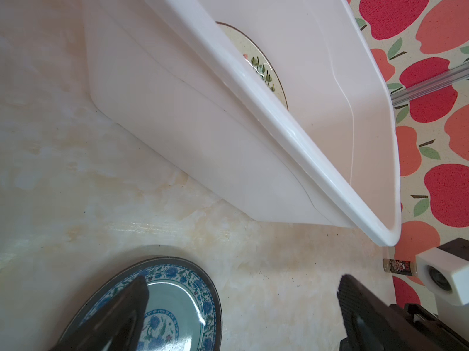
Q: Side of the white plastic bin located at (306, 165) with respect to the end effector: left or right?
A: right
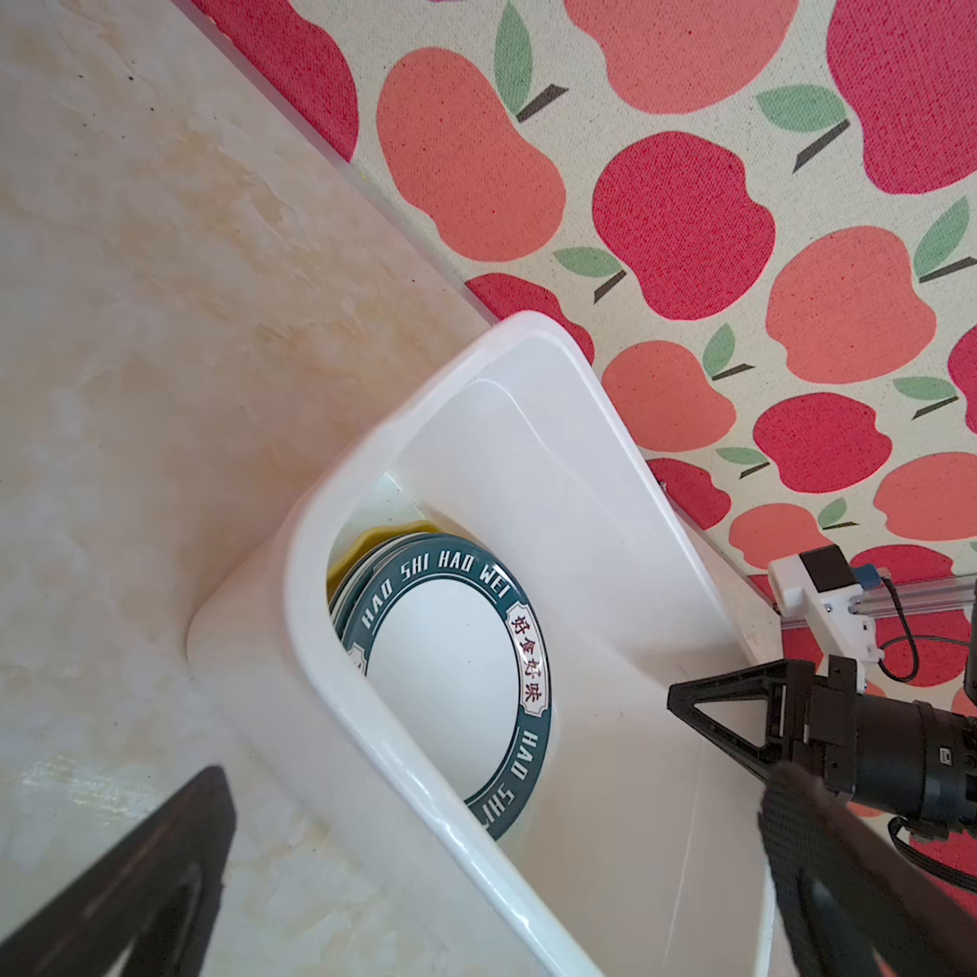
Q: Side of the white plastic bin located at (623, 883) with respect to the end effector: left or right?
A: right
